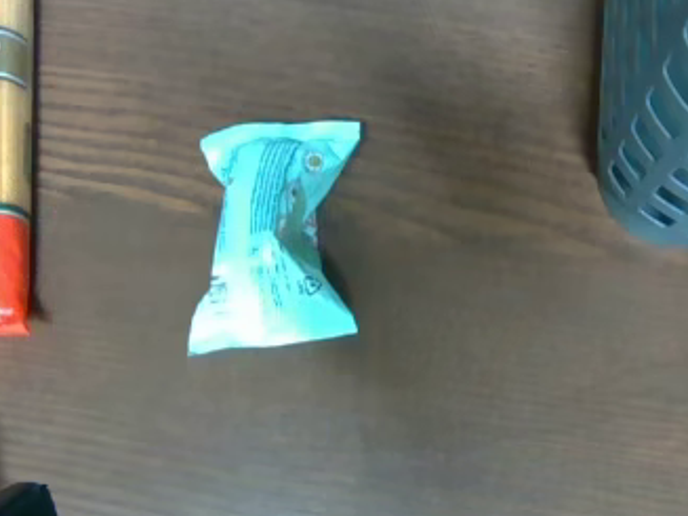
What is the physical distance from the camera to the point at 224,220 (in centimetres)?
33.8

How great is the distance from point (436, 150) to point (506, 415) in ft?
0.50

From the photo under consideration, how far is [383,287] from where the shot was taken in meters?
0.37

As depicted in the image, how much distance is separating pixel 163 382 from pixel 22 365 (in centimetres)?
7.2

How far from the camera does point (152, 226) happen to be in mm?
379

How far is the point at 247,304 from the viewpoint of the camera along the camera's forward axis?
1.067 ft

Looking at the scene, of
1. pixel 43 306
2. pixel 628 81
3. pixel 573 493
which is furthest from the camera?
pixel 43 306

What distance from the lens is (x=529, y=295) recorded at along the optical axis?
1.188 ft

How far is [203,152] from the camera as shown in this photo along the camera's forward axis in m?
0.39

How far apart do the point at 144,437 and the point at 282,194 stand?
0.14 metres

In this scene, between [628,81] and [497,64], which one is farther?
[497,64]

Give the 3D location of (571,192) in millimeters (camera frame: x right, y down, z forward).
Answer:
(129, -37, 380)

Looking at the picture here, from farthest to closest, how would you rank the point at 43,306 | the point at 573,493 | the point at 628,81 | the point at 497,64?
the point at 497,64, the point at 43,306, the point at 573,493, the point at 628,81

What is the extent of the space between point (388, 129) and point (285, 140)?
0.234 feet

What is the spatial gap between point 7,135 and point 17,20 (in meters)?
0.07

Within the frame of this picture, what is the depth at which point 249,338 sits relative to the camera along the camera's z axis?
0.33m

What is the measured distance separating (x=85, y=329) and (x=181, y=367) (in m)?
0.06

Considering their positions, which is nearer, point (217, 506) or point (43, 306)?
point (217, 506)

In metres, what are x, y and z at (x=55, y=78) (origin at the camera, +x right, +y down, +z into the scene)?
(-0.164, -0.102, 0.408)

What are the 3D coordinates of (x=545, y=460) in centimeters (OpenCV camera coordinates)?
(10.2, 10.2, 33.6)

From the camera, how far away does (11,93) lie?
379 millimetres

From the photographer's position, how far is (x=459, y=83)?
403 mm

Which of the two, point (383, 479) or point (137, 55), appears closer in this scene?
point (383, 479)
